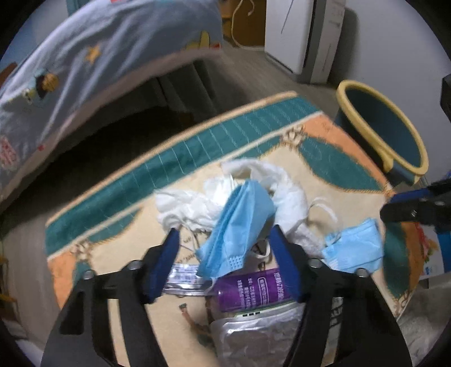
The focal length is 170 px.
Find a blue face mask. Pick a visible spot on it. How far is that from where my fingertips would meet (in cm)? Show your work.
Where the fingertips would meet: at (225, 231), depth ≈ 13.1 cm
Blue face mask: at (248, 208), depth ≈ 13.1 cm
Forward = object depth − fingertip depth = 13.1 − 13.1 = 0.0 cm
Right of the fingertips ≈ 1.7 cm
Down from the fingertips ≈ -1.8 cm
Straight-line distance = √(forward² + right² + down²) = √(0.0² + 1.7² + (-1.8)²) = 2.5 cm
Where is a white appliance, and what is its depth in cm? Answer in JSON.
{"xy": [290, 43], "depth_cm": 59.0}
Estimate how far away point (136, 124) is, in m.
0.59
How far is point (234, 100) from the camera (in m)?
0.63
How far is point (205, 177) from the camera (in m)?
0.20
